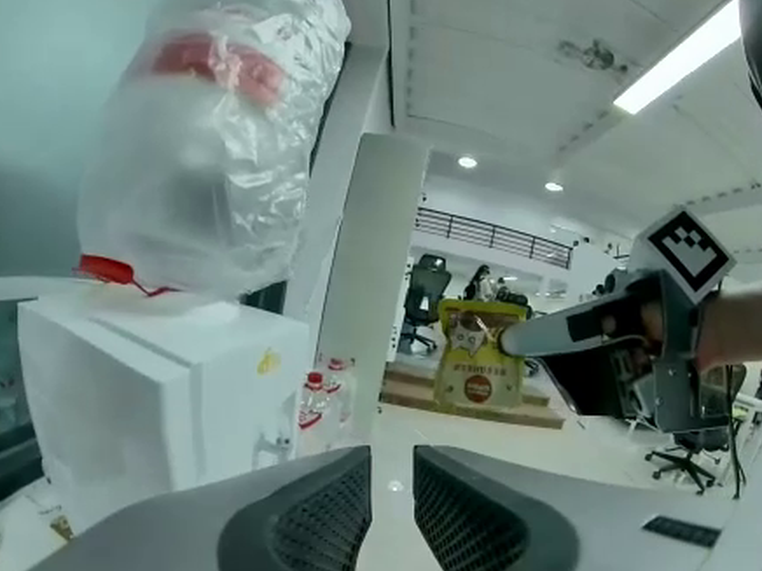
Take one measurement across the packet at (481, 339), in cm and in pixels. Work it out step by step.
True size: about 9.5 cm
Edges: (477, 409), (484, 301)
Size in the image = sqrt((484 - 477)^2 + (409 - 301)^2) = 108 px
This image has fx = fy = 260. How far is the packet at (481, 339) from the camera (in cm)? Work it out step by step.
Distance from the camera = focal length * true size / size in the image = 260 * 9.5 / 108 = 22.9 cm
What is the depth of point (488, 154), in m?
2.909
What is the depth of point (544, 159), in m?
2.898
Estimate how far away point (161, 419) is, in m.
0.142
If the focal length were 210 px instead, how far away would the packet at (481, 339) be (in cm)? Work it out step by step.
Distance from the camera = focal length * true size / size in the image = 210 * 9.5 / 108 = 18.5 cm
